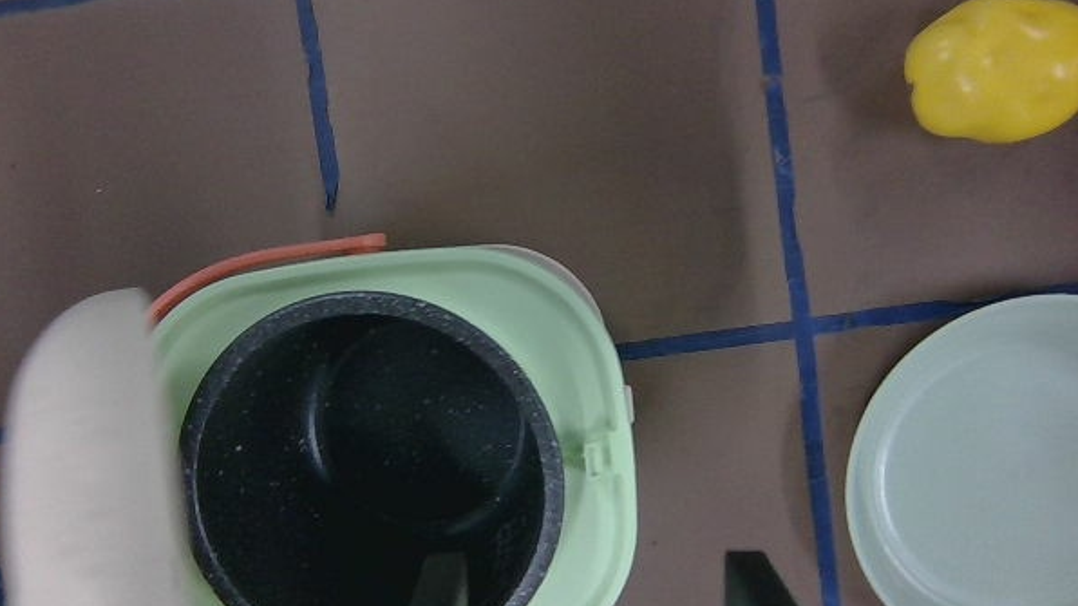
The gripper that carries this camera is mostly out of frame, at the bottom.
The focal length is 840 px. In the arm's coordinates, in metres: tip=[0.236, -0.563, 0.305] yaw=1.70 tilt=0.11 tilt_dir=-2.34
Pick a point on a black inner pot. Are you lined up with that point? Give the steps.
Black inner pot: pixel (375, 467)
Where the gripper would land: (593, 454)
Error right in the image ≈ -0.109 m
Error up in the image ≈ -0.033 m
Image right, in the arm's axes = (cos(yaw), sin(yaw)) = (cos(1.70), sin(1.70)) = (-0.129, 0.992)
Image up, in the arm's axes = (-sin(yaw), cos(yaw)) = (-0.992, -0.129)
Move = error right · image right + error up · image up = -0.109 · (-0.129, 0.992) + (-0.033) · (-0.992, -0.129) = (0.047, -0.104) m
Target = tip + move = (0.236, -0.563) + (0.047, -0.104) = (0.283, -0.667) m
Distance to move = √(0.047² + (-0.104)²) = 0.114 m
Lined up (within 0.02 m)? 0.114 ≥ 0.02, so no
